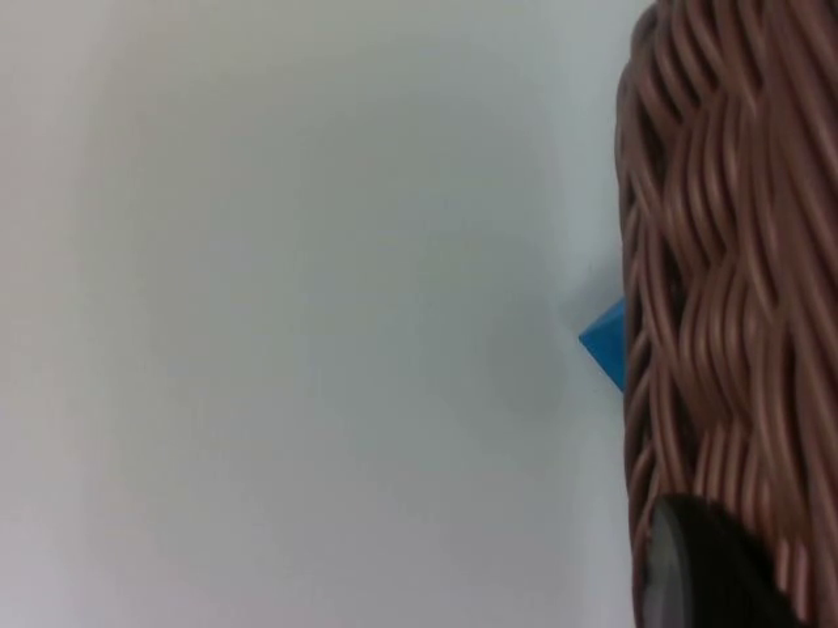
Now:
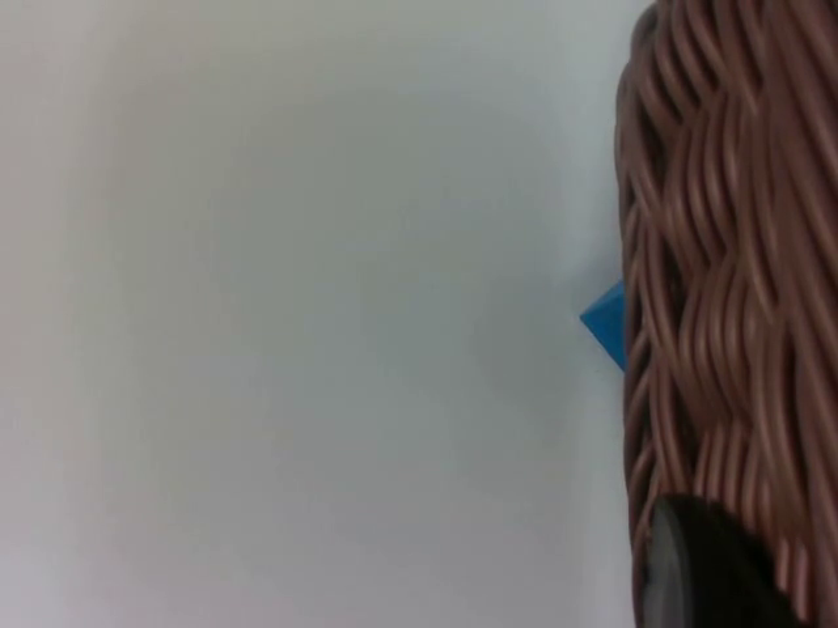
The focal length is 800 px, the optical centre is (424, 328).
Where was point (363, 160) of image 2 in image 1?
[365, 177]
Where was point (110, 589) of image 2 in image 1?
[109, 602]
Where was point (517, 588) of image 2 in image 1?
[516, 605]
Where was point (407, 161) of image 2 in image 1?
[409, 178]
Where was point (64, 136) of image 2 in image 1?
[70, 151]
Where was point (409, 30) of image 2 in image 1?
[412, 50]
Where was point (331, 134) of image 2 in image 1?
[334, 151]
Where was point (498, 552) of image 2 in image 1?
[496, 569]
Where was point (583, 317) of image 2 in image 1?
[581, 337]
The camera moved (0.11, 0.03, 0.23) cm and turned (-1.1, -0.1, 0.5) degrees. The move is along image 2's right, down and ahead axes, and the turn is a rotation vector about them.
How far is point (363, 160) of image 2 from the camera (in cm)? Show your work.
Same point in image 1: (365, 177)
Lens distortion: small
With the camera's turn undone = (365, 177) rotated by (1.1, 0.1, -0.5) degrees = (365, 162)
Disparity in x = 365 - 363 = 2 px, too small to triangulate
Depth by eye: about 40.7 cm
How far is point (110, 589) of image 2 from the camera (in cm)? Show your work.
Same point in image 1: (109, 602)
Lens distortion: small
With the camera's turn undone = (109, 602) rotated by (1.1, 0.1, -0.5) degrees = (115, 587)
Disparity in x = 115 - 110 = 5 px, too small to triangulate
Depth by eye: about 32.9 cm
